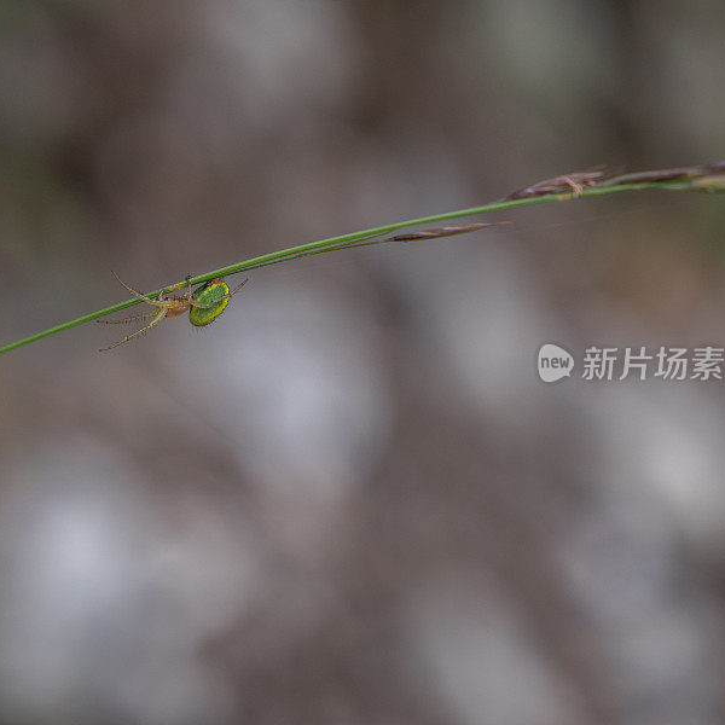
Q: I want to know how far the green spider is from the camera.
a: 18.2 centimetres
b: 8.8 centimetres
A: b: 8.8 centimetres
